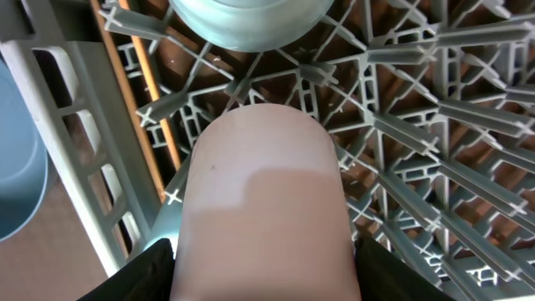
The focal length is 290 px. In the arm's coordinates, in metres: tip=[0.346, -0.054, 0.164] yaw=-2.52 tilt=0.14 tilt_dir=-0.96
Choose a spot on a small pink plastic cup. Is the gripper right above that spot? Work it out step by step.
Small pink plastic cup: pixel (259, 186)
Spot straight below the gripper: (256, 143)
Gap right in the picture ≈ 0.001 m
Gap up in the picture ≈ 0.029 m, ignoring height (the point only appears below the landing spot because of the viewpoint)
Picture right, in the arm's axes = (cos(yaw), sin(yaw)) = (cos(-2.52), sin(-2.52)) = (-0.813, -0.582)
Picture up, in the arm's axes = (-sin(yaw), cos(yaw)) = (0.582, -0.813)
Move = gap right · picture right + gap up · picture up = 0.001 · (-0.813, -0.582) + 0.029 · (0.582, -0.813) = (0.016, -0.024) m
Goal = tip + move = (0.346, -0.054) + (0.016, -0.024) = (0.362, -0.078) m
Distance to move = √(0.016² + (-0.024)²) = 0.029 m
Lined up (within 0.02 m)? 0.029 ≥ 0.02, so no
